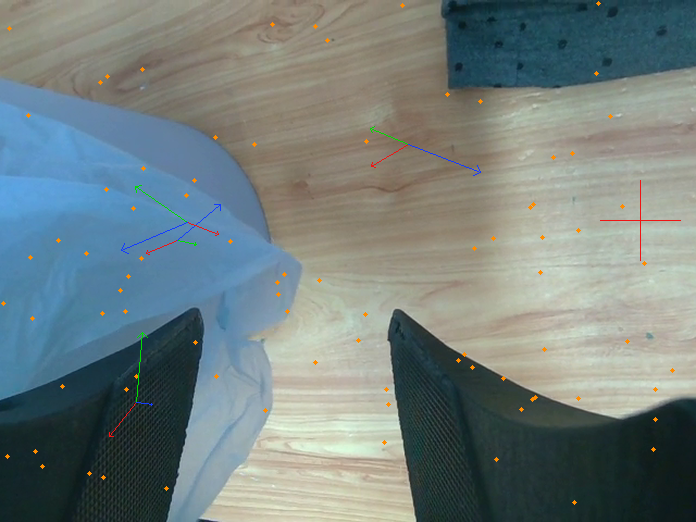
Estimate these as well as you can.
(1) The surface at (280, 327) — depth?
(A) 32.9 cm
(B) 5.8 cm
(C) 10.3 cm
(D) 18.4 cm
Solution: A
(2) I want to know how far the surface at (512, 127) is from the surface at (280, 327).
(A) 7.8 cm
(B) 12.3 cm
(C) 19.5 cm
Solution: C
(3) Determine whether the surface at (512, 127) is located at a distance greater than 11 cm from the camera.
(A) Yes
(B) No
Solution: A
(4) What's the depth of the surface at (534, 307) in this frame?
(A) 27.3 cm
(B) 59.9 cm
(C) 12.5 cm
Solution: A
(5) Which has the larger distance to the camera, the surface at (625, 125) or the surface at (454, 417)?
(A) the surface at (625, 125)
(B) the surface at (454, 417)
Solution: A
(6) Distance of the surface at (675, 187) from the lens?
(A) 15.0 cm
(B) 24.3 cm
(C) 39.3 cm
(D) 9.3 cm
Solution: B
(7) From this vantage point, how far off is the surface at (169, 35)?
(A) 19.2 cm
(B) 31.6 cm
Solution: B
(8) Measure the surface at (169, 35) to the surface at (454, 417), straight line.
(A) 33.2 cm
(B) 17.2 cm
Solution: A
